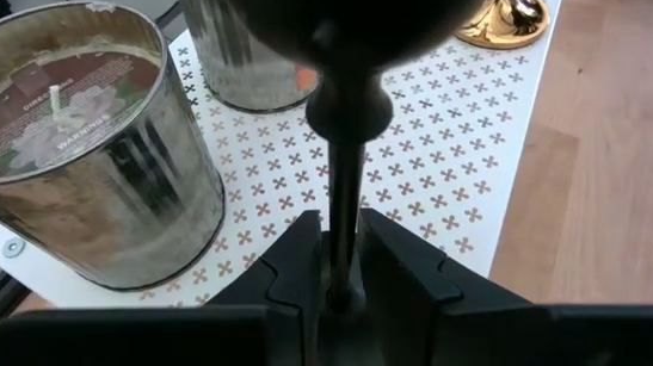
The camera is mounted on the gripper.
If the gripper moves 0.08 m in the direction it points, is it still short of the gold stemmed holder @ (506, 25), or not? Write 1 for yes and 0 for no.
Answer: 1
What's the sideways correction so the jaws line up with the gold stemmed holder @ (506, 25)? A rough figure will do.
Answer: Right 0.11 m.
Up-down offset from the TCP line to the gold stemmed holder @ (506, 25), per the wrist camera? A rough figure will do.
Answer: Up 0.05 m.
